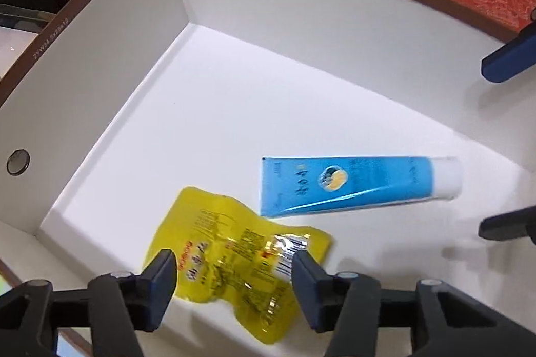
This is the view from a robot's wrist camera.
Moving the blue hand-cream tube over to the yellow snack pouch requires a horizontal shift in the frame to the left.
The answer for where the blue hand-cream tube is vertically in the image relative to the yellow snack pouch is up.
